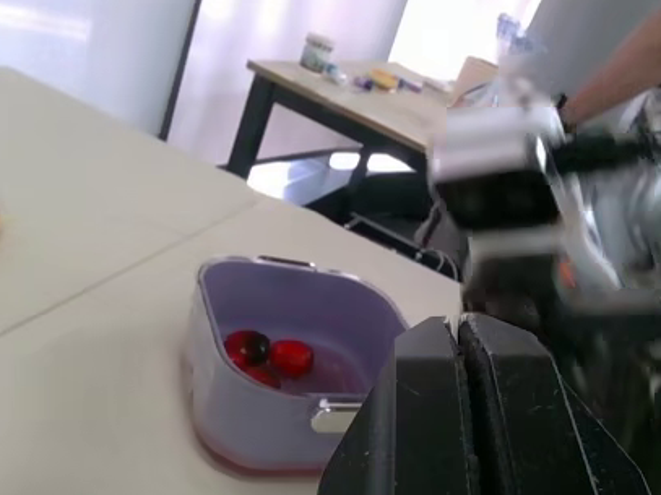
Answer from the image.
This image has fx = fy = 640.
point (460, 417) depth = 64 mm
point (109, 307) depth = 474 mm
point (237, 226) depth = 680 mm
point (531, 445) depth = 60 mm
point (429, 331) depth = 83 mm
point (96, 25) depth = 1162 mm
